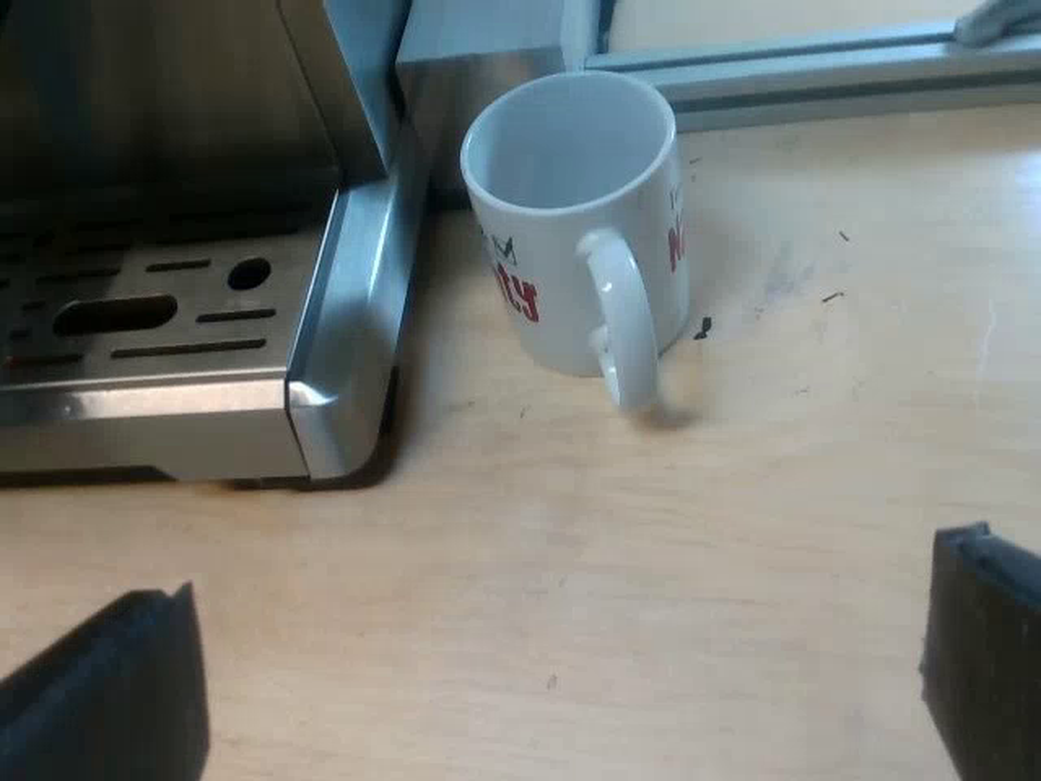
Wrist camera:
**Question:** I'm trying to figure out if the white mug or the metal rail is closer to the camera. Which?
**Answer:** the white mug

**Question:** How far does the white mug extend at its longest (centimeters)?
**Answer:** 12.2 centimeters

**Question:** How far should the jaws open to grab the white mug (centimeters)?
**Answer:** 7.7 centimeters

